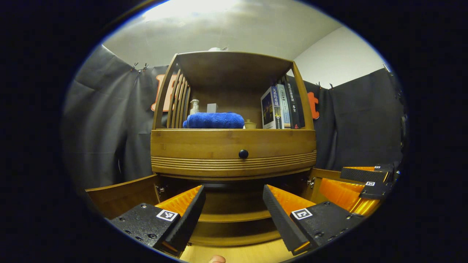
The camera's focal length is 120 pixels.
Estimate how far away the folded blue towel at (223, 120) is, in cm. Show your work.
Actual span ≈ 17.6 cm
Edges: (186, 120), (244, 120)
Span in the image = 244 - 186 = 58 px
Distance from the camera = focal length × actual span / span in the image = 120 × 17.6 / 58 = 36.4 cm
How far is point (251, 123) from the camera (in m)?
0.559
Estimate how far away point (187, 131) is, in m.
0.295
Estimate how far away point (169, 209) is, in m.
0.073
